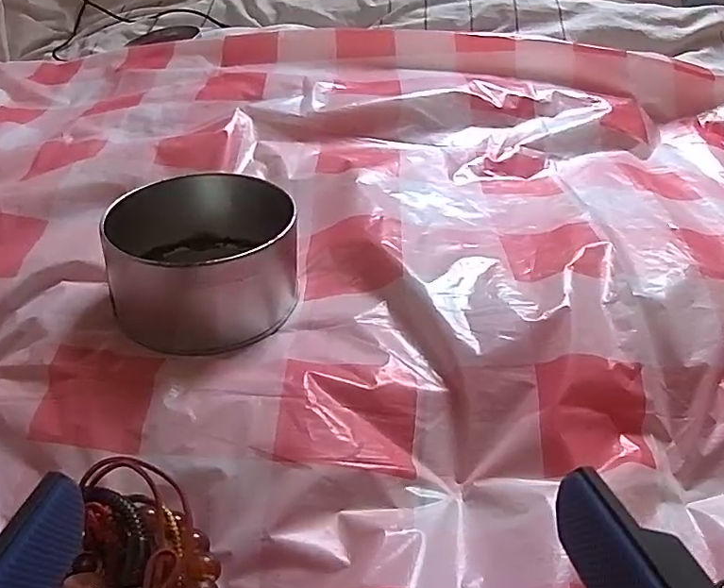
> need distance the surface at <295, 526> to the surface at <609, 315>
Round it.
About 0.17 meters apart.
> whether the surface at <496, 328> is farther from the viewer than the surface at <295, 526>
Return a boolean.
True
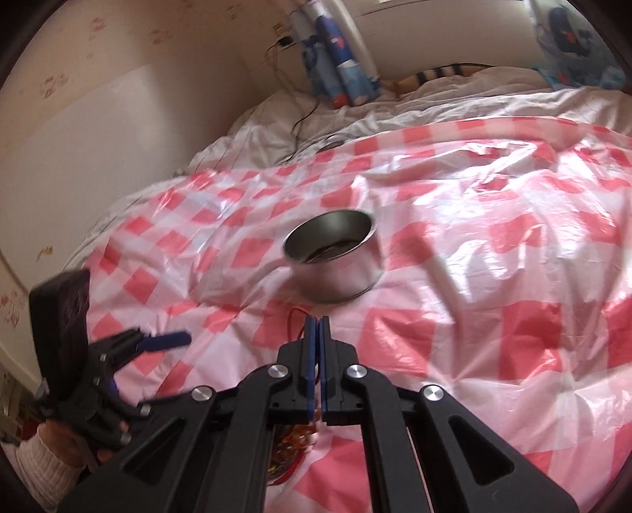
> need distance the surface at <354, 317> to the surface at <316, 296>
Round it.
About 0.05 meters apart.
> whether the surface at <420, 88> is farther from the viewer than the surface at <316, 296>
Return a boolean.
True
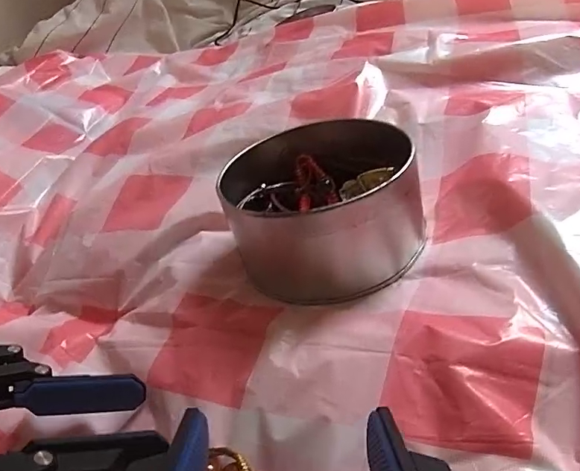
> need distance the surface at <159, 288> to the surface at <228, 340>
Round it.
About 0.07 meters apart.
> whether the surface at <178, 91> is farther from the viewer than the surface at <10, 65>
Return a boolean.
False
